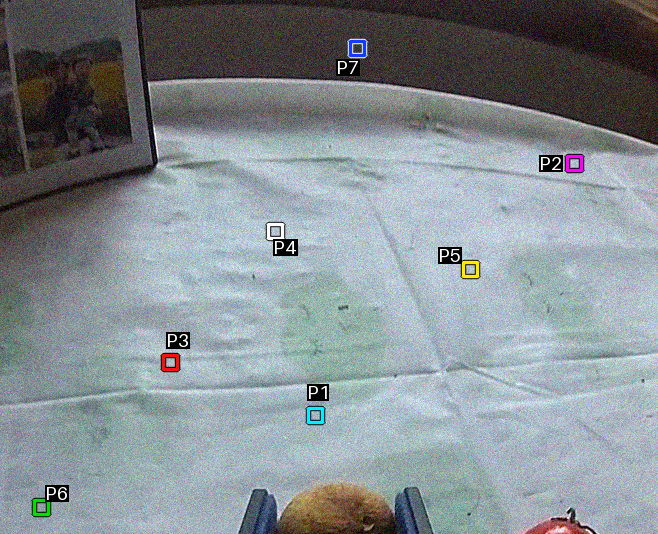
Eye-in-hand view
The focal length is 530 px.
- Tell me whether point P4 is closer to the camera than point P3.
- no
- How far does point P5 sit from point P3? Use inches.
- roughly 6.2 inches
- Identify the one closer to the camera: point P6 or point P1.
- point P6
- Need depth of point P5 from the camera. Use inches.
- roughly 10.5 inches
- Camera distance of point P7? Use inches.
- roughly 27.2 inches
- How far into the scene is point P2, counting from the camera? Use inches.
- roughly 16.8 inches
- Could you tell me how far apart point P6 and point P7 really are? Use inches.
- roughly 27.0 inches
